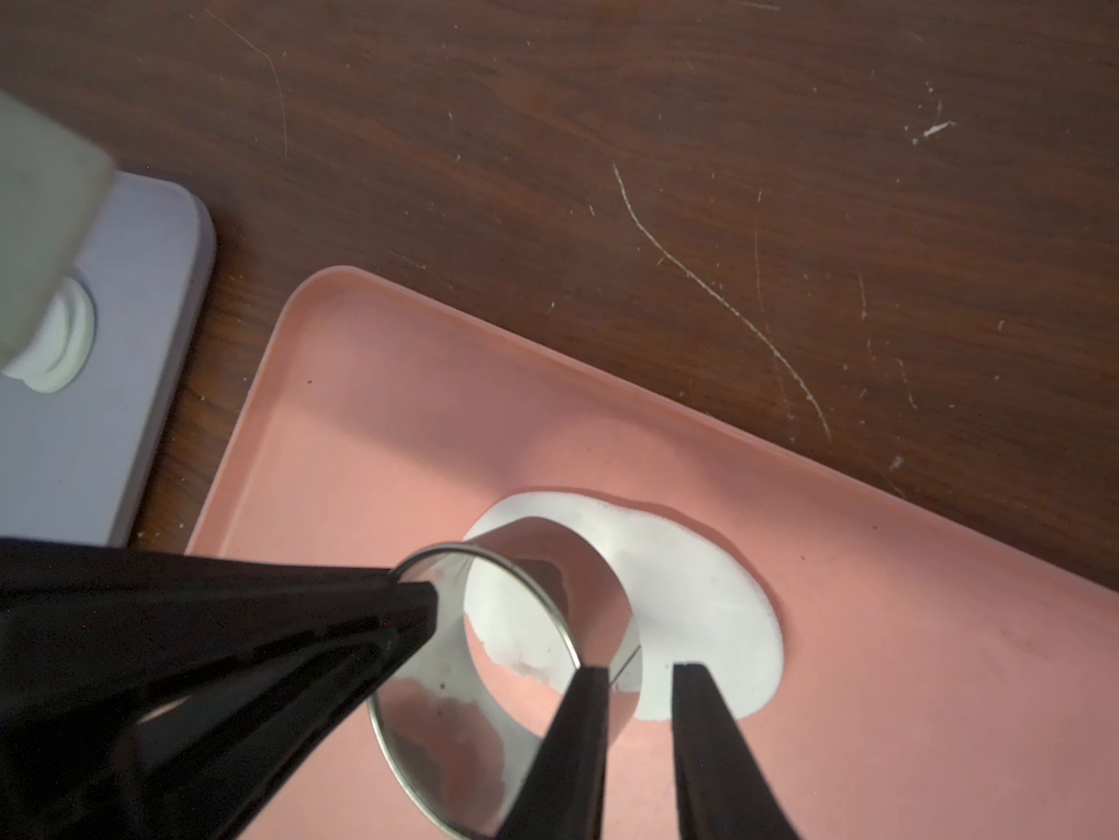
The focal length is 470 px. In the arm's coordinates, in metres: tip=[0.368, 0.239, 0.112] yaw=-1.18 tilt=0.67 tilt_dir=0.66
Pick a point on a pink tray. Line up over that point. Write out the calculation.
Pink tray: pixel (994, 701)
Going straight down, the gripper lands at: (667, 611)
Offset right in the image ≈ 0.109 m
Offset up in the image ≈ -0.022 m
Image right, in the arm's axes = (cos(yaw), sin(yaw)) = (cos(-1.18), sin(-1.18)) = (0.381, -0.925)
Image up, in the arm's axes = (-sin(yaw), cos(yaw)) = (0.925, 0.381)
Move = offset right * image right + offset up * image up = 0.109 * (0.381, -0.925) + (-0.022) * (0.925, 0.381) = (0.021, -0.109) m
New position = tip + move = (0.368, 0.239) + (0.021, -0.109) = (0.389, 0.130) m
Distance to move = sqrt(0.021^2 + (-0.109)^2) = 0.111 m
Already lined up (within 0.02 m)? 0.111 >= 0.02, so no
